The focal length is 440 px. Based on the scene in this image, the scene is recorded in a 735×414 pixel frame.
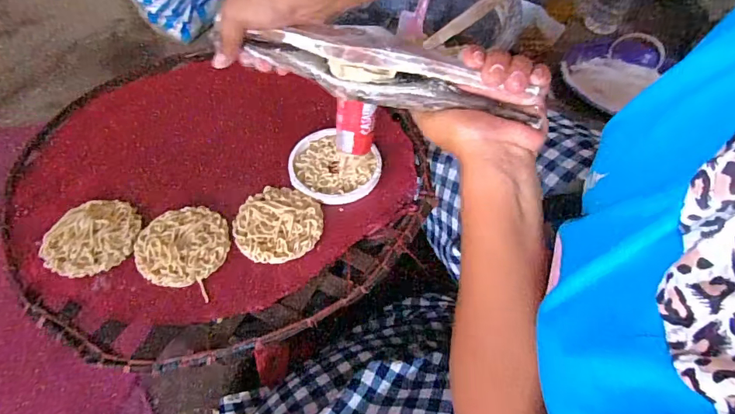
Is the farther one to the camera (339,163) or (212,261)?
(339,163)

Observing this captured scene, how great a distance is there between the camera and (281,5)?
34.0 centimetres

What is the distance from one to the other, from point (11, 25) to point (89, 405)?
667mm

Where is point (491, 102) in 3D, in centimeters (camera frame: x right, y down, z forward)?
(9.3, -8.0, 33.4)

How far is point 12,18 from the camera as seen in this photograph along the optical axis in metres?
0.72

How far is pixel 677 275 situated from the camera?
0.19 m

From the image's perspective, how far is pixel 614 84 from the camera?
840 mm

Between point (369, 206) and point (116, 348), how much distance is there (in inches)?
9.20

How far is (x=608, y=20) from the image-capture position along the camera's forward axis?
35.65 inches

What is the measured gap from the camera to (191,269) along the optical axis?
352 millimetres

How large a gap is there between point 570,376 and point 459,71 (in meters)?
0.21

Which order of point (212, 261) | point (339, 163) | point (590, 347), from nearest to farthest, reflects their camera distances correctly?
point (590, 347)
point (212, 261)
point (339, 163)

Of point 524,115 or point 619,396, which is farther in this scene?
point 524,115

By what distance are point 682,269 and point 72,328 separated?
386 mm

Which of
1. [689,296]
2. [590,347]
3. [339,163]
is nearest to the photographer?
[689,296]

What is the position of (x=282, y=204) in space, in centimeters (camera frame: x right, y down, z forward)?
(-7.8, -0.2, 38.9)

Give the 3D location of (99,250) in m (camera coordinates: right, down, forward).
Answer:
(-0.224, 0.036, 0.353)

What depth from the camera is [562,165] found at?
1.514 feet

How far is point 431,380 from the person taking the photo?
0.40m

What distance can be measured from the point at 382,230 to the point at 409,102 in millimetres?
114

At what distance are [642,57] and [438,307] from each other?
0.68 m

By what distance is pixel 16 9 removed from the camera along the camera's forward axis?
0.72 meters

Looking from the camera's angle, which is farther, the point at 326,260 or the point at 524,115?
the point at 326,260
